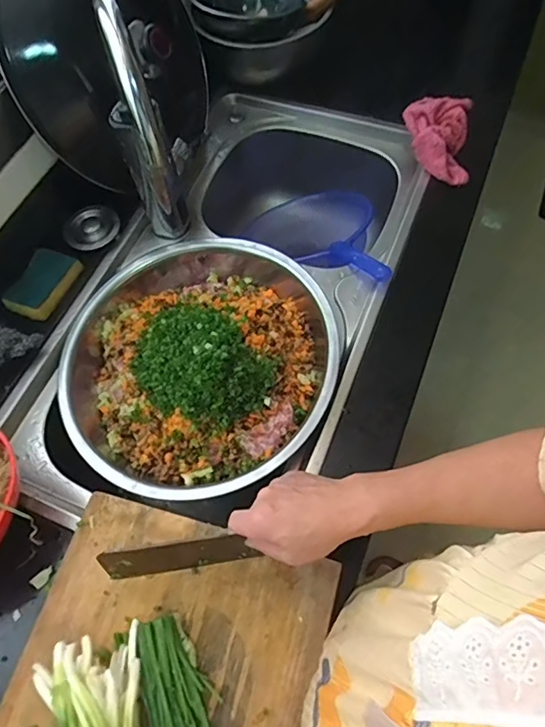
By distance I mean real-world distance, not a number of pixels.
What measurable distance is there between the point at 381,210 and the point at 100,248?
1.523ft

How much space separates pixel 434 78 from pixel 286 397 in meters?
0.77

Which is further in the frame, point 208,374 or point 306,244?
point 306,244

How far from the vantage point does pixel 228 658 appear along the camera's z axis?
50.1 centimetres

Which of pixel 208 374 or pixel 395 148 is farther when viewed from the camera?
pixel 395 148

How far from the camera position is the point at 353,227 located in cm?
91.7

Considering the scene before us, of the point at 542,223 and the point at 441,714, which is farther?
the point at 542,223

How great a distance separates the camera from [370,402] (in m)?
0.64

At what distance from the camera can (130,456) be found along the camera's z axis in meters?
0.67

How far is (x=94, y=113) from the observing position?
2.313ft

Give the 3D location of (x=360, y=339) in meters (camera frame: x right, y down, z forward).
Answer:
(0.116, -0.032, 0.674)

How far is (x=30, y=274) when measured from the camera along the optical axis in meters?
0.74

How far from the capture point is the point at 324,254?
0.79 metres

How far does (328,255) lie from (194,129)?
0.991 feet

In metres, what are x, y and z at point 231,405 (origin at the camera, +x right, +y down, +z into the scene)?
(-0.051, 0.051, 0.624)

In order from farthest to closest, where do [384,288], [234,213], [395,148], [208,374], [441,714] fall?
[234,213] > [395,148] > [384,288] > [208,374] > [441,714]

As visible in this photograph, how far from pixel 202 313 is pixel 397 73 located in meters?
0.78

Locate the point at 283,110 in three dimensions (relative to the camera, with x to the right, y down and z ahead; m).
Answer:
(0.019, -0.446, 0.901)

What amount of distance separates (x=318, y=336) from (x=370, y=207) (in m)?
0.29

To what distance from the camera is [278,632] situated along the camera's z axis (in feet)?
1.68

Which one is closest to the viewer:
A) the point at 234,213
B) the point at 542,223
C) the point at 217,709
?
the point at 217,709

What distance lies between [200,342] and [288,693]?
389 mm

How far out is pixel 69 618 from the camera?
52.3 centimetres
